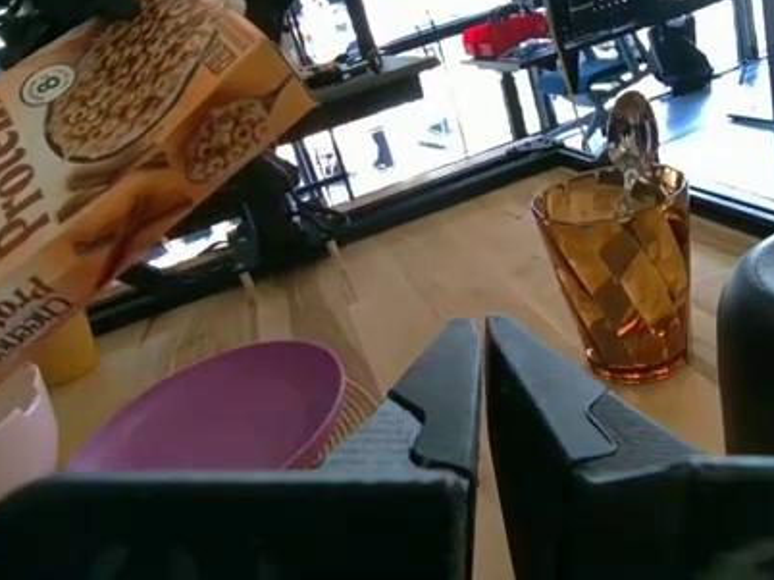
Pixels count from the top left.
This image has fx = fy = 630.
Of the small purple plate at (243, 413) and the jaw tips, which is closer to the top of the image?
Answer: The jaw tips are closer to the top edge than the small purple plate at (243, 413).
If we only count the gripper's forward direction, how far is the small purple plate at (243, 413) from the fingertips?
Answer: Estimated 28.4 centimetres.
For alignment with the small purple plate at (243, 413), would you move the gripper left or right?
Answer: The small purple plate at (243, 413)? left.
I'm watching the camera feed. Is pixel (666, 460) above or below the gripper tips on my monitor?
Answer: In the image, pixel (666, 460) is below the gripper tips.
